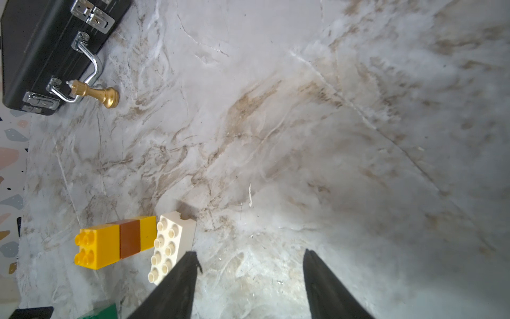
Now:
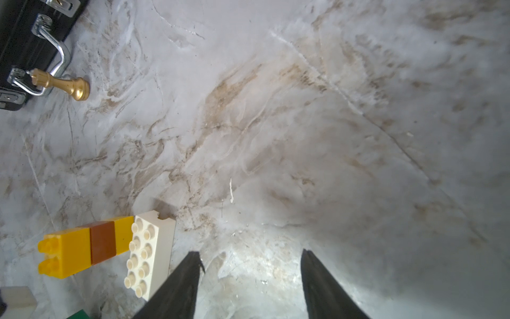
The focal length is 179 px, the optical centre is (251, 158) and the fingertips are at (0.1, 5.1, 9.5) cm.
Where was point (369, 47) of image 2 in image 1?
[383, 68]
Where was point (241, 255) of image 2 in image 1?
[258, 256]
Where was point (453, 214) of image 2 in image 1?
[462, 224]
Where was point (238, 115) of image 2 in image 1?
[258, 126]
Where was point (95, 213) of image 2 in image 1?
[119, 212]
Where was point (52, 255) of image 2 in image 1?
[88, 248]
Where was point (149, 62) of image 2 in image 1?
[176, 75]
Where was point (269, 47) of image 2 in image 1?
[289, 66]
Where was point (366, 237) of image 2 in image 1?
[379, 243]
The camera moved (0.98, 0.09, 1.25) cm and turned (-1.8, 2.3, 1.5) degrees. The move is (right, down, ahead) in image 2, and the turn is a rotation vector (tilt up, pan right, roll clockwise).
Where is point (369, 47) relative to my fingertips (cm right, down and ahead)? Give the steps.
Match in image 1: (383, 68)
Lens distortion: small
Without the rotation = (383, 68) rotated by (1.8, -2.3, -1.5) degrees = (372, 60)
Disparity in y = 60 - 47 = 13 px
Pixels from centre = 60 - 158 = -98 px
Depth = (focal length * move down - pixels from centre * move ahead) / disparity = (179 * 0.09 - (-98) * 1.25) / 13 = (16.11 - (-122.5)) / 13 = 138.61 / 13 = 10.7 cm
Right of the camera ~ 7.2 cm
Down from the camera ~ -6.3 cm
From the fingertips = (right, down, depth) - fingertips = (7.2, -6.3, 10.7) - (0.1, 5.1, 9.5) = (7.1, -11.4, 1.2) cm
Would the fingertips close on that exact spot? no
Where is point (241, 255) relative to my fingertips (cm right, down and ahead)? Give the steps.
Match in image 1: (258, 256)
Lens distortion: small
Without the rotation = (258, 256) rotated by (1.8, -2.3, -1.5) degrees = (253, 249)
Disparity in x = 253 - 241 = 12 px
Pixels from centre = 253 - 251 = 2 px
Depth = (focal length * move right - pixels from centre * move ahead) / disparity = (179 * 0.98 - 2 * 1.25) / 12 = (175.42 - 2.5) / 12 = 172.92 / 12 = 14.4 cm
Right of the camera ~ -0.8 cm
Down from the camera ~ 7.4 cm
From the fingertips = (right, down, depth) - fingertips = (-0.8, 7.4, 14.4) - (0.1, 5.1, 9.5) = (-0.9, 2.3, 4.9) cm
Would the fingertips close on that exact spot? no
